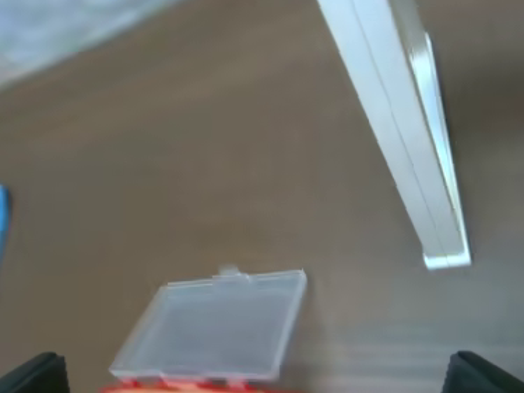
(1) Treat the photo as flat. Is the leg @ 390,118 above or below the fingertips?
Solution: The leg @ 390,118 appears above the fingertips in the photo.
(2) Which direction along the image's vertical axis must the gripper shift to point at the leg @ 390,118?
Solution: In the picture, up.
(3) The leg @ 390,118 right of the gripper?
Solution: yes
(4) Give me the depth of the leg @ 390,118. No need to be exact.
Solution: I'd say 19 cm.
